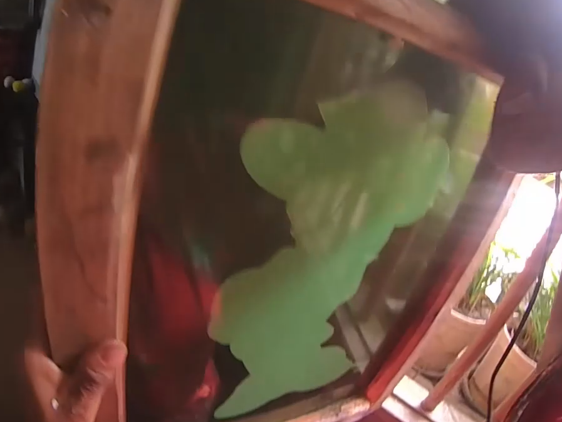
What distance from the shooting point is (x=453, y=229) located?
421 mm

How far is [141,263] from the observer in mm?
406

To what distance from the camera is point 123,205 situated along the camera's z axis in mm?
164

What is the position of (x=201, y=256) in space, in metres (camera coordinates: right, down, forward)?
(-0.099, 0.058, 0.474)

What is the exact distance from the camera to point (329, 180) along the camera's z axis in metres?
0.256

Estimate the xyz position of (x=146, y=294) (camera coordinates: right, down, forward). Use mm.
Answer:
(-148, 95, 405)

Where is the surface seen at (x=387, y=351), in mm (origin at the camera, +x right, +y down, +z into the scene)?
(147, 200, 504)

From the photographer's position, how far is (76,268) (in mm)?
167

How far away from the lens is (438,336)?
2.283 feet

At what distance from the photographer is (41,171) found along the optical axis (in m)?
0.136

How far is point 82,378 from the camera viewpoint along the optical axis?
0.193m

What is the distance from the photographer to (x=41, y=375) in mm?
183
